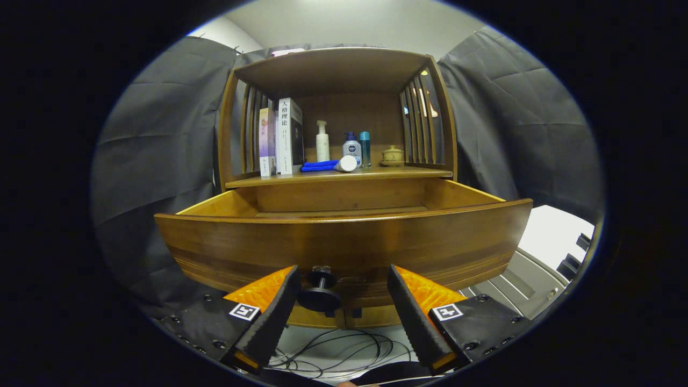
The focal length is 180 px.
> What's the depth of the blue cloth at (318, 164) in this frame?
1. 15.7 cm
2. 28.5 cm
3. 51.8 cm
3. 51.8 cm
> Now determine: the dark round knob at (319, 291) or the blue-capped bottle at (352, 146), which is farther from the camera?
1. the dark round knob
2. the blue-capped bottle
2. the blue-capped bottle
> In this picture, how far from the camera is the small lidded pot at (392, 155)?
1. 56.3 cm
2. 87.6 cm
1. 56.3 cm
